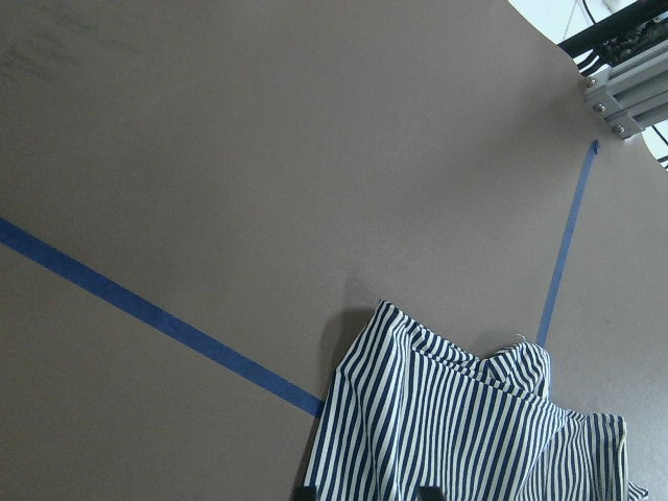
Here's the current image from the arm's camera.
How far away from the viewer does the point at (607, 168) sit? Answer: The point at (607, 168) sits about 475 mm away.
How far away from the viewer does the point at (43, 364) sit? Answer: The point at (43, 364) sits about 225 mm away.
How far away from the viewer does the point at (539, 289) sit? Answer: The point at (539, 289) sits about 396 mm away.
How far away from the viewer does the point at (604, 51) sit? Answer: The point at (604, 51) sits about 541 mm away.
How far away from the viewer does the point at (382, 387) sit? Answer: The point at (382, 387) sits about 284 mm away.
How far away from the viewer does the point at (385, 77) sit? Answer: The point at (385, 77) sits about 360 mm away.
